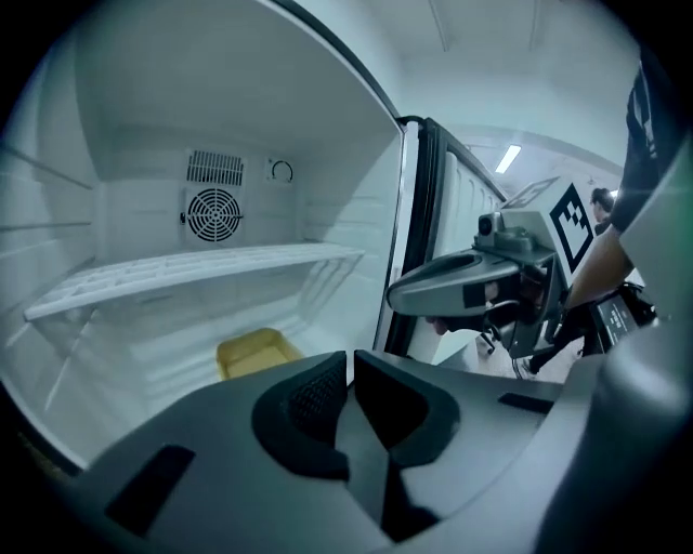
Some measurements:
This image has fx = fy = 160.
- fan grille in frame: yes
